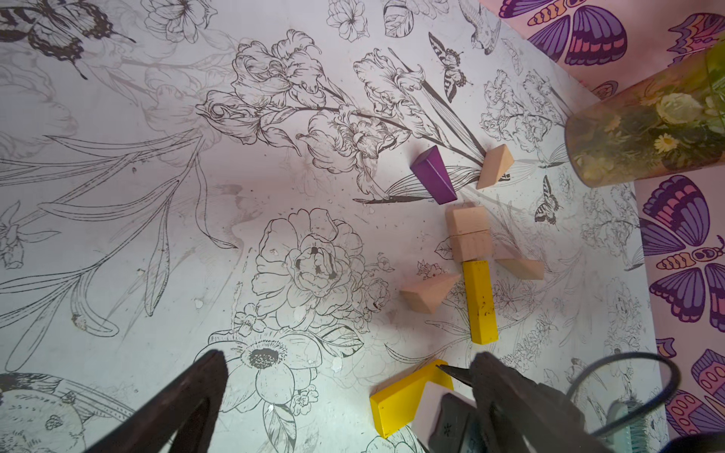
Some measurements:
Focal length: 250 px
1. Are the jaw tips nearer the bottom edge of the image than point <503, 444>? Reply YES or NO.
NO
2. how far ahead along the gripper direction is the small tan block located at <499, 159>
0.281 meters
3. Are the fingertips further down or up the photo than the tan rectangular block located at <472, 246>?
down
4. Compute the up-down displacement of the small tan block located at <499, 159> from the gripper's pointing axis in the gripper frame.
up: 0.003 meters
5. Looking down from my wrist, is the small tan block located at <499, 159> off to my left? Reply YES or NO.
NO
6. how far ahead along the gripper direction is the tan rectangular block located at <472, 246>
0.204 meters
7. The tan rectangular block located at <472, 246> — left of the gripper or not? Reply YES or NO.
NO
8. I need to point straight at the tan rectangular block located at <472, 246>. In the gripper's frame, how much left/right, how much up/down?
right: 0.150 meters, then down: 0.078 meters
